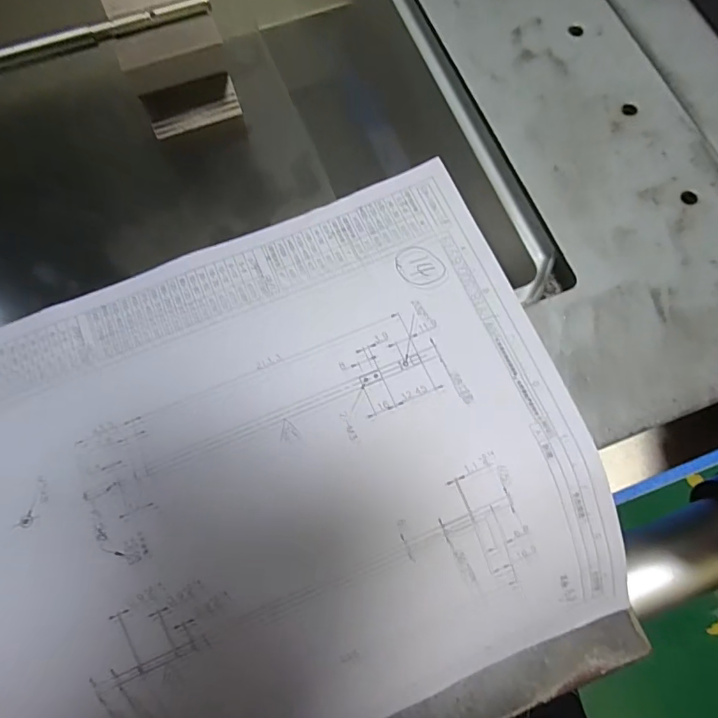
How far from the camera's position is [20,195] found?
314 mm

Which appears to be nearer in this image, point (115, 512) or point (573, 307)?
point (115, 512)

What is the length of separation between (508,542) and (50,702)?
16.4 cm

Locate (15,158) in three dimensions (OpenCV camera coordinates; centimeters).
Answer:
(-23.6, -13.6, 30.5)

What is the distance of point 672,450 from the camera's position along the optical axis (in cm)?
20.0

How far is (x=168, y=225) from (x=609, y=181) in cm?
19.0

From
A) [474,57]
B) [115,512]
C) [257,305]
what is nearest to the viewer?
[115,512]

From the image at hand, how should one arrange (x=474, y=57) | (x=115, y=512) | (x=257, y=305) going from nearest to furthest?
(x=115, y=512)
(x=257, y=305)
(x=474, y=57)

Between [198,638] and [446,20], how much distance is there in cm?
28.6

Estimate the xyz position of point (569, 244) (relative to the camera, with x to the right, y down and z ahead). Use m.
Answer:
(0.087, -0.046, 0.189)

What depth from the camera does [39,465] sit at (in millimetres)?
156

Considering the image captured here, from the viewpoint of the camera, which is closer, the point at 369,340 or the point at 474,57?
the point at 369,340

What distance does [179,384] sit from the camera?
0.167 meters

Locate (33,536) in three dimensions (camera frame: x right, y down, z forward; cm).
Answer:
(-11.3, 6.2, 14.8)

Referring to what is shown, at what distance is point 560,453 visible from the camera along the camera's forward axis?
16.2 centimetres

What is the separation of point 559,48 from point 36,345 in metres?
0.264

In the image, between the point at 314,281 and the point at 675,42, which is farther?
the point at 675,42

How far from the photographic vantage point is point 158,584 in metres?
0.144

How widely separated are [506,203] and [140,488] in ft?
0.616

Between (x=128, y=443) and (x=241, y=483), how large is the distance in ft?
0.146

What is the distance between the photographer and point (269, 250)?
18.4cm

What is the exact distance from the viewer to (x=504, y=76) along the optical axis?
0.215 m

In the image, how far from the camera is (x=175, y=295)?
17.7 cm
